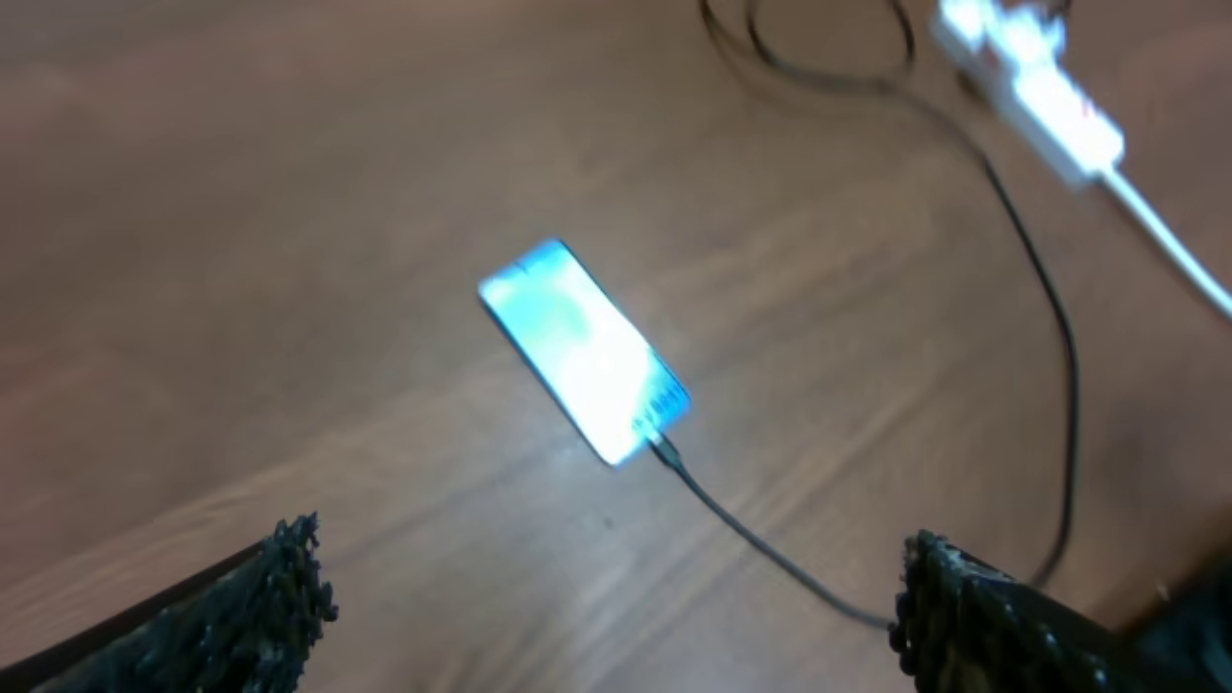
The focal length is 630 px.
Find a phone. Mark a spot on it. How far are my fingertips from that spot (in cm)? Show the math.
Where the fingertips would meet: at (611, 568), depth ≈ 9.5 cm
Phone: at (613, 385), depth ≈ 43.8 cm
Ahead = object depth − fingertip depth = 43.8 − 9.5 = 34.3 cm
Right of the fingertips ≈ -0.2 cm
Down from the fingertips ≈ -0.7 cm
Total distance = √(ahead² + right² + down²) = √(34.3² + (-0.2)² + (-0.7)²) = 34.3 cm
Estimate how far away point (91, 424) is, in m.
0.397
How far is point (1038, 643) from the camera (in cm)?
6.8
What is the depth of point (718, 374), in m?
0.457
